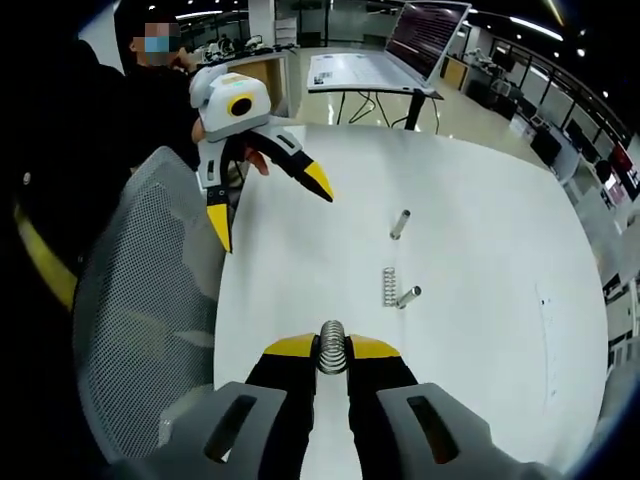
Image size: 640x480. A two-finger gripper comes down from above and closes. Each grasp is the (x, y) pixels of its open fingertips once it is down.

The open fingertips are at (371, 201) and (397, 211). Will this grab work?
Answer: No

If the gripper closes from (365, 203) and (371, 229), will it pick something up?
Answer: No

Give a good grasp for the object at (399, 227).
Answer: [[384, 224], [414, 227]]

